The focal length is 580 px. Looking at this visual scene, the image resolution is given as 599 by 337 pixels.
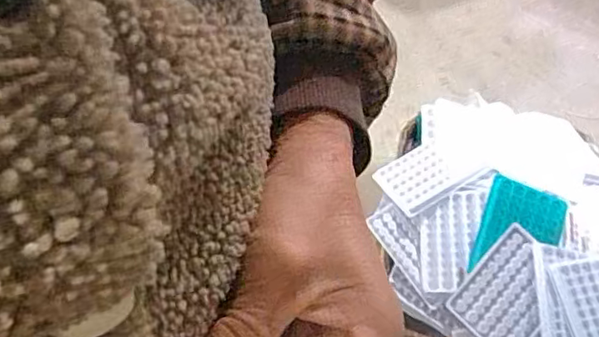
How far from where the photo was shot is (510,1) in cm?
169.7

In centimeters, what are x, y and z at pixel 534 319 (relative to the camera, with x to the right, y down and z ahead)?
(25.7, 16.5, 62.4)

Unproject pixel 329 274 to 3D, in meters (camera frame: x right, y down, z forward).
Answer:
(0.012, 0.041, 0.226)

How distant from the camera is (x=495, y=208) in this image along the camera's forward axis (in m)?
0.680

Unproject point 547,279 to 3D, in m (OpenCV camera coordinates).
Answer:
(0.277, 0.123, 0.633)

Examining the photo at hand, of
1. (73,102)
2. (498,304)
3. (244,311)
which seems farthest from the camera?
(498,304)

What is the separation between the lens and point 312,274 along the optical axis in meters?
0.225

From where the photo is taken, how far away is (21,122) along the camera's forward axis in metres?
0.098

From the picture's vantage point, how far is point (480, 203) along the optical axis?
0.692 meters

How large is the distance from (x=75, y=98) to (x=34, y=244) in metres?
0.027

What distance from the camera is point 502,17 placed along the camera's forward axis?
167.1cm

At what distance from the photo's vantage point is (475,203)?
2.284ft

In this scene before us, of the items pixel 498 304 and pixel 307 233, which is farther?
pixel 498 304

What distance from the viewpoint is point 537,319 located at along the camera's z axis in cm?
62.3

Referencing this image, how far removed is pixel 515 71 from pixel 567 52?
18.5 centimetres

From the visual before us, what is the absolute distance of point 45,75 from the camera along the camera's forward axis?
0.100 metres

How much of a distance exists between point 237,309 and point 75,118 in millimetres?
132

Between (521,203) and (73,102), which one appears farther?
(521,203)

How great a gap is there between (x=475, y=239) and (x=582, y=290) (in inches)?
5.02

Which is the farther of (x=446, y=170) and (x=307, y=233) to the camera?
(x=446, y=170)

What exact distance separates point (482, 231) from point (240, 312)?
1.625ft

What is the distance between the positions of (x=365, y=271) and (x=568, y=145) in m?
0.698

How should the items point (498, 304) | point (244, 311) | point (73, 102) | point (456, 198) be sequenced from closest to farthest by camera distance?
point (73, 102)
point (244, 311)
point (498, 304)
point (456, 198)
